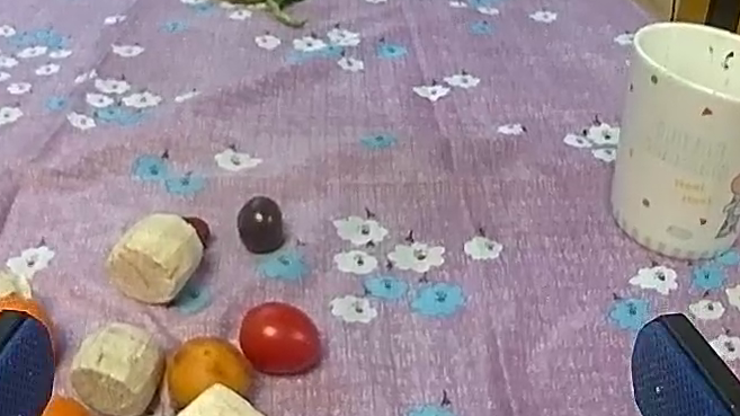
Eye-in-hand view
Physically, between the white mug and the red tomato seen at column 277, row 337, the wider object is the white mug.
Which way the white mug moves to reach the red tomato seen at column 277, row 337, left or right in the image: left.
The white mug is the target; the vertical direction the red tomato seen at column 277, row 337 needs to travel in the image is up.
